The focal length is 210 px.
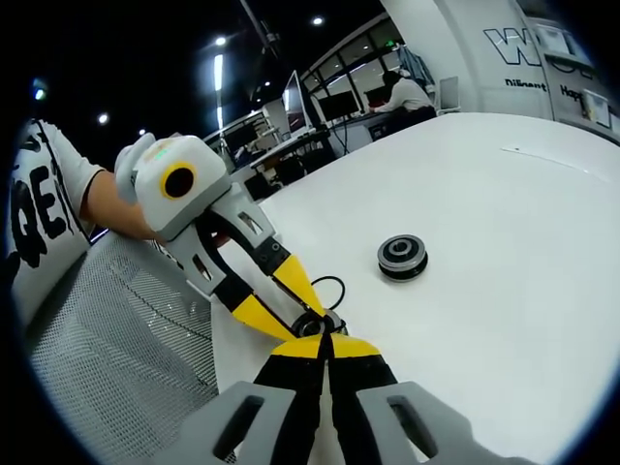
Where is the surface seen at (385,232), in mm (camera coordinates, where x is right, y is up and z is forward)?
(73, 8, 220)

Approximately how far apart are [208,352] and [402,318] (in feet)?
0.666

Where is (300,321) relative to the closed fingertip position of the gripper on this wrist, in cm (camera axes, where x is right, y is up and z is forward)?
(-1.7, 0.2, 1.6)

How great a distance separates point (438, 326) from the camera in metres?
0.110

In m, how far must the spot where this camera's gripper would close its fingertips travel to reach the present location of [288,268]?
0.050

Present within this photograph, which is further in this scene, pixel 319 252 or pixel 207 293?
pixel 319 252

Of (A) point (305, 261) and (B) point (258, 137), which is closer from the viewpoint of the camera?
(A) point (305, 261)

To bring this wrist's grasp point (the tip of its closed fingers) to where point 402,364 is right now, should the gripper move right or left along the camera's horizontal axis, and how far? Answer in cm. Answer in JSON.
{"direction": "right", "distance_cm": 4.7}

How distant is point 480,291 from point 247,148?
335.7 cm

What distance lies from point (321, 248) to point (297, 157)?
283.0 centimetres

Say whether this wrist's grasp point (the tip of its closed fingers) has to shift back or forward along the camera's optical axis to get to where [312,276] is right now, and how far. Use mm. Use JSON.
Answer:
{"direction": "forward", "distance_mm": 83}

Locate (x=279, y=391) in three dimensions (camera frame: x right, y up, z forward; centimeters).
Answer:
(-1.3, -4.8, 5.1)

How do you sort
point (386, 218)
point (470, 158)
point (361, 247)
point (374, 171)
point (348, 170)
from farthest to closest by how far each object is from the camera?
point (348, 170), point (374, 171), point (470, 158), point (386, 218), point (361, 247)

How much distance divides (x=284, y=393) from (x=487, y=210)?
0.241m

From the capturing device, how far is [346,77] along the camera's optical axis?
279.5 centimetres

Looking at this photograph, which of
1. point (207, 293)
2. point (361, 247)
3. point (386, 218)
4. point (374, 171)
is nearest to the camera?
point (207, 293)

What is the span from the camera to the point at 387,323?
13.2 centimetres

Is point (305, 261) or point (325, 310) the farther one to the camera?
point (305, 261)

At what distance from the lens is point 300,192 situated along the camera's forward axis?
1.549 ft

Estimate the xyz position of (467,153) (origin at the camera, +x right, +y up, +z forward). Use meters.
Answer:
(0.288, 0.167, 0.299)

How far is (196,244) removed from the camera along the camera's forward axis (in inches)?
5.47

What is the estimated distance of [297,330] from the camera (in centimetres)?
13.6

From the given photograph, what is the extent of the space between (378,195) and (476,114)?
808 mm

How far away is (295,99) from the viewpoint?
644 mm

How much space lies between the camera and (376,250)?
201 millimetres

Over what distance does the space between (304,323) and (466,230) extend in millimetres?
171

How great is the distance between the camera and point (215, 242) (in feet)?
0.594
